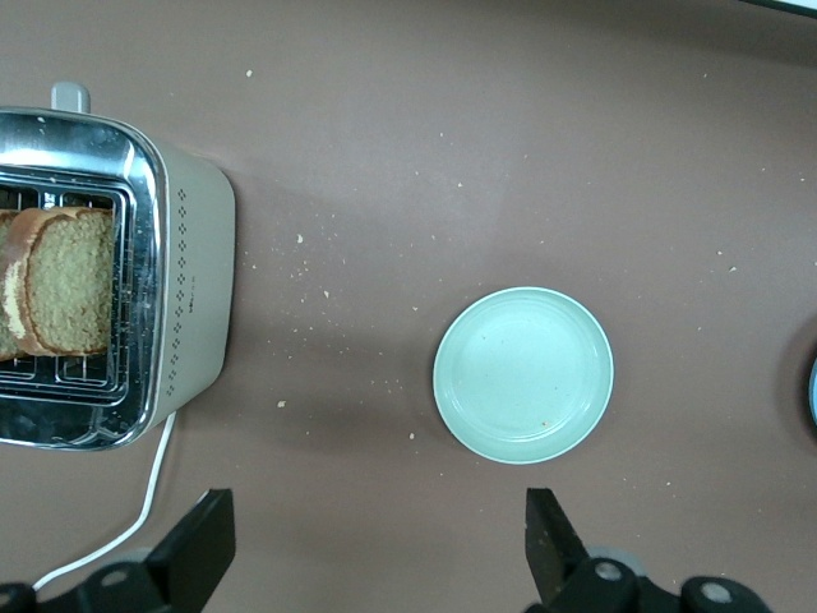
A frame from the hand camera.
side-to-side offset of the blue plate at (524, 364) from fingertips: 13.4 centimetres right
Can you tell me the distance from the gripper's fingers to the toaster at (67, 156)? Approx. 33.7 centimetres
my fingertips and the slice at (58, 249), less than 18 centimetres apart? No
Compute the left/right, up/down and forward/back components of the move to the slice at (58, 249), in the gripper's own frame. 22.6 centimetres left; 8.9 centimetres up; 16.9 centimetres forward
